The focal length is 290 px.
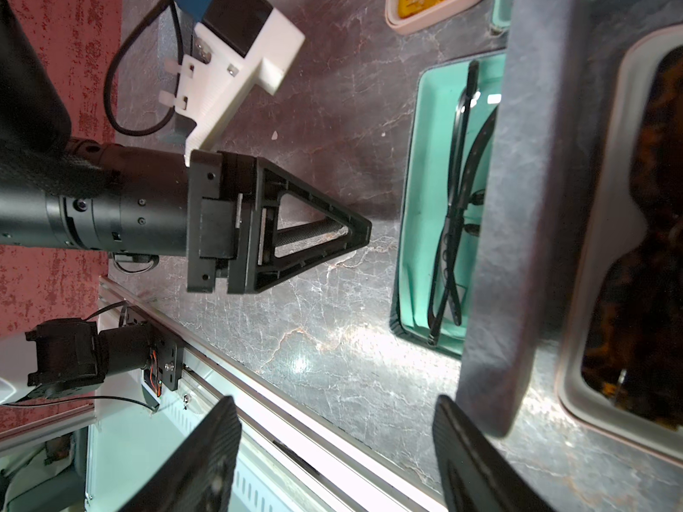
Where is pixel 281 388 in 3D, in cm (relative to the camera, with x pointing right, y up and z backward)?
(-6.0, -12.3, -28.9)

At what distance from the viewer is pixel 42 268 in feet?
1.87

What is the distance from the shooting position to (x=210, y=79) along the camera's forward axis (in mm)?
160

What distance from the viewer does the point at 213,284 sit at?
149mm

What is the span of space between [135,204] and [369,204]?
15.3 cm

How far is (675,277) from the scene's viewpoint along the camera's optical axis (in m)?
0.12

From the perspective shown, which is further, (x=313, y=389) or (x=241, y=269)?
(x=313, y=389)

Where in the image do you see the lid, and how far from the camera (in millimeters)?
(520,220), 94 millimeters

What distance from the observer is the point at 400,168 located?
213 mm

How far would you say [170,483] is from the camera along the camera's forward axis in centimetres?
6.2

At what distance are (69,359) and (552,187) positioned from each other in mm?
507

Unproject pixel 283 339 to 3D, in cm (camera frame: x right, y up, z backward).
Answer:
(-5.8, -7.7, -28.7)

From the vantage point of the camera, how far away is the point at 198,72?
163 mm

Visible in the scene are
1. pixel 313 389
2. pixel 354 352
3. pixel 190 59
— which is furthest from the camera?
pixel 313 389

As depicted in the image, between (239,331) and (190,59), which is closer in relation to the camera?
(190,59)

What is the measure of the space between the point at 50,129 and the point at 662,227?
27.3 cm

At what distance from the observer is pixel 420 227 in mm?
201

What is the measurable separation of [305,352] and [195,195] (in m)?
0.17
